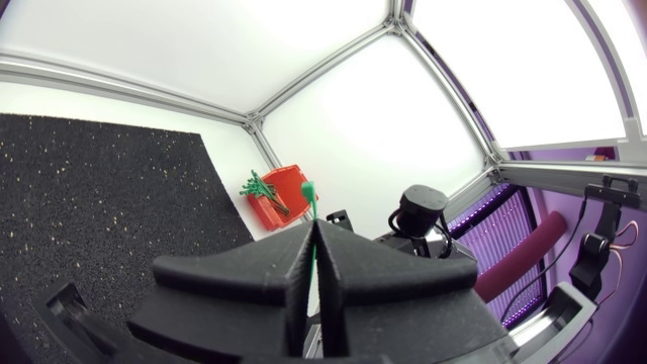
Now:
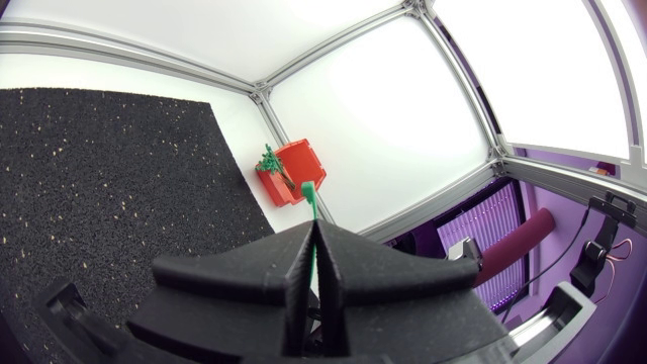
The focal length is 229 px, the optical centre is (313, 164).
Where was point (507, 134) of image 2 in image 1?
[500, 140]
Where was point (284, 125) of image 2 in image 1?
[277, 153]
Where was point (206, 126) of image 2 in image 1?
[196, 155]
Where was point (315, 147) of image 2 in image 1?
[307, 172]
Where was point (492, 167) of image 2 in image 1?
[489, 175]
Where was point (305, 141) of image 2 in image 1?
[296, 166]
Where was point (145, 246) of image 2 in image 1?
[132, 256]
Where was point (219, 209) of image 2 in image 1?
[206, 230]
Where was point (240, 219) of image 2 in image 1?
[226, 240]
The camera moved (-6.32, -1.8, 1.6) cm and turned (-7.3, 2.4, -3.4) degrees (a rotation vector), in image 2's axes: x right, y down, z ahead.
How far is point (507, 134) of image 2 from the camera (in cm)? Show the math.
Match in image 1: (500, 140)
Lens distortion: too large to triangulate
Depth by eye ≈ 60.5 cm
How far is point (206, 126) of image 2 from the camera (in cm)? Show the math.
Match in image 1: (196, 155)
Lens distortion: too large to triangulate
Depth by eye ≈ 47.5 cm
